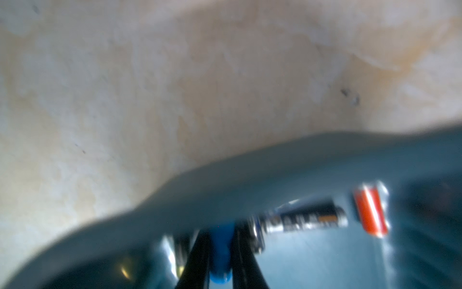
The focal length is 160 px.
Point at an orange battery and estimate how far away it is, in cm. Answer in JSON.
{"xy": [368, 203], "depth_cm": 8.8}
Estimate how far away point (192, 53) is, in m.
0.08
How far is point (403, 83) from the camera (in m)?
0.08
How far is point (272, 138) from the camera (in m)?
0.09
